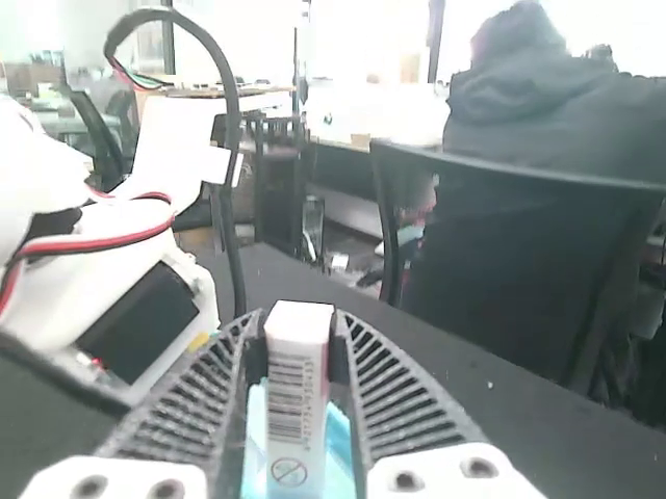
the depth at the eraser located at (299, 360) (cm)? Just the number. 12.0
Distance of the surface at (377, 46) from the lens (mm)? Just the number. 2668
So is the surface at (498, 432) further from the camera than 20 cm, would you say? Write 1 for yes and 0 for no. 1
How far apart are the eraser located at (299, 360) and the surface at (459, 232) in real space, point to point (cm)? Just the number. 61.8
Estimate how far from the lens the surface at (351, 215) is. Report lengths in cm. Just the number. 241.7
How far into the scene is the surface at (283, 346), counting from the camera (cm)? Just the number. 11.9
